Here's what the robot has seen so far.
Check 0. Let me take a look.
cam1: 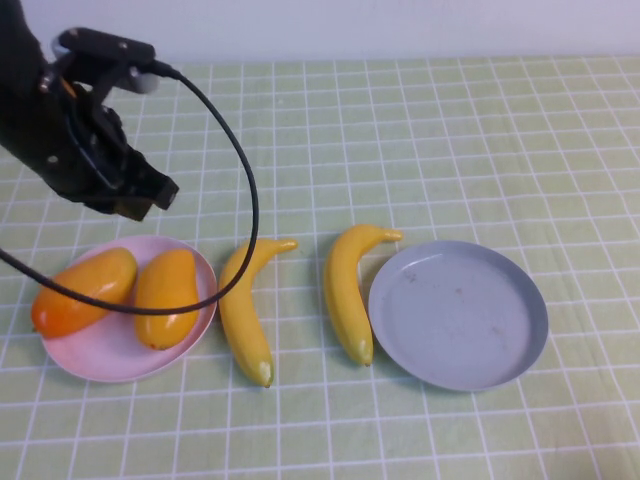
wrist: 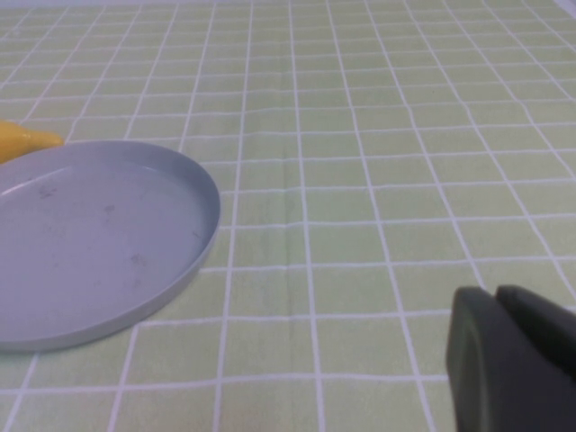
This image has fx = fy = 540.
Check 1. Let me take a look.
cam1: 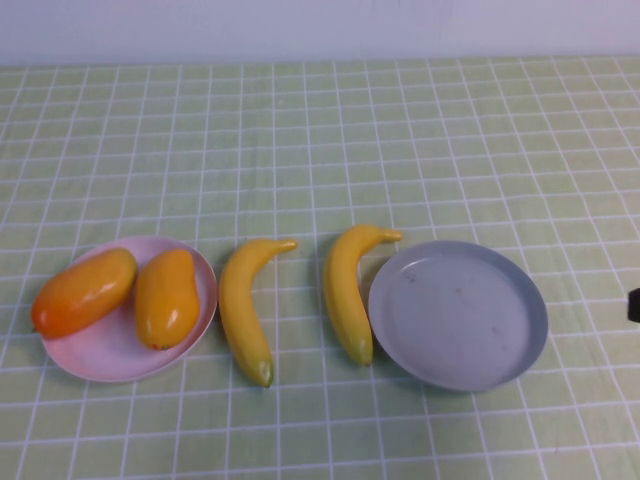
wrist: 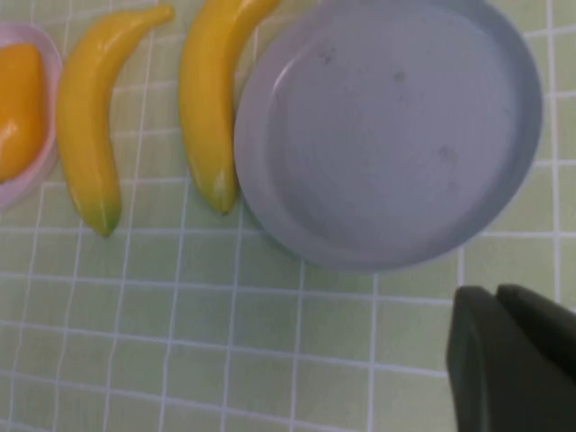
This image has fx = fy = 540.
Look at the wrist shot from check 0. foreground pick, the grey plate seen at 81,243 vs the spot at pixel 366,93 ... The grey plate seen at 81,243.
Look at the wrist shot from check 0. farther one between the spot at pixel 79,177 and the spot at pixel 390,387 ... The spot at pixel 79,177.
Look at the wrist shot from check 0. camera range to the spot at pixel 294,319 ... 0.312 meters.
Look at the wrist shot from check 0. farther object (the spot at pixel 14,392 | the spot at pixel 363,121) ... The spot at pixel 363,121.
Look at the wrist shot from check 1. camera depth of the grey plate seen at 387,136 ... 0.353 meters.
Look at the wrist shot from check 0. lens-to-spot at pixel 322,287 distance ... 0.332 meters.
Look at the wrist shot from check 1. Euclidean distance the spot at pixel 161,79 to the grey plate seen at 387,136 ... 0.197 meters.
